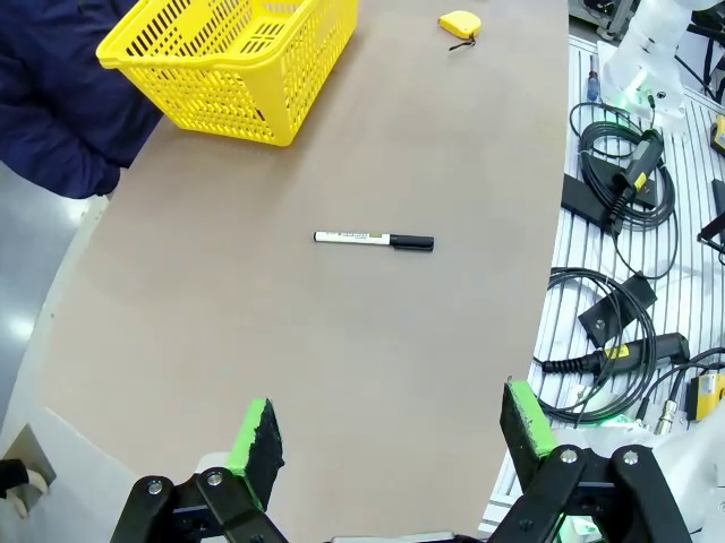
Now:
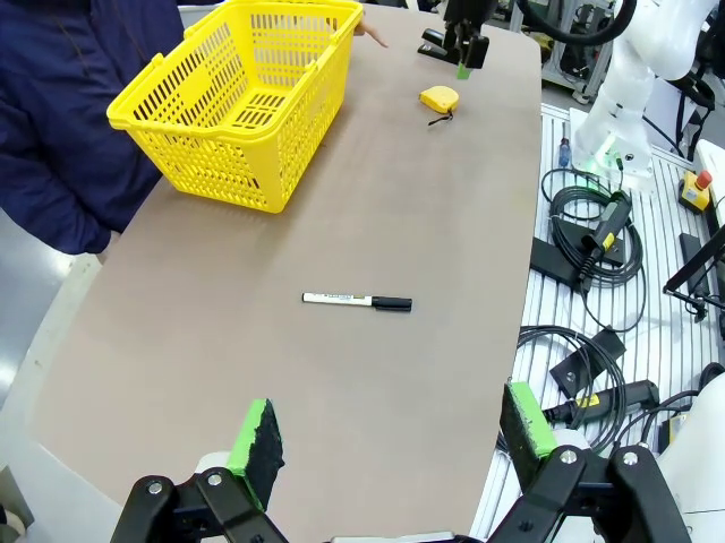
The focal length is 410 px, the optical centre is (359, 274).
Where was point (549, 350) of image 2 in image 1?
[579, 294]
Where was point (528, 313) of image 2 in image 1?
[557, 254]
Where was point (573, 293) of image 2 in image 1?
[604, 235]
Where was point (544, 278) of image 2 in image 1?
[573, 217]
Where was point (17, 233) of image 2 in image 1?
[28, 188]
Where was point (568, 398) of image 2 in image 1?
[596, 348]
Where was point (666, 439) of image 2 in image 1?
[694, 398]
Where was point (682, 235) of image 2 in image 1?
[714, 181]
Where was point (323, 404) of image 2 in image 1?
[337, 353]
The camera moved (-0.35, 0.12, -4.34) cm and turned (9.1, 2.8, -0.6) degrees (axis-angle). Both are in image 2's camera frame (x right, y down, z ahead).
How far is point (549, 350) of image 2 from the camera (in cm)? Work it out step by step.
In image 1: (579, 294)
Lens distortion: too large to triangulate
Estimated depth ≈ 62.5 cm
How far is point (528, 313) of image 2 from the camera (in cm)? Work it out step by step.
In image 1: (557, 254)
Lens distortion: too large to triangulate
Estimated depth ≈ 65.8 cm
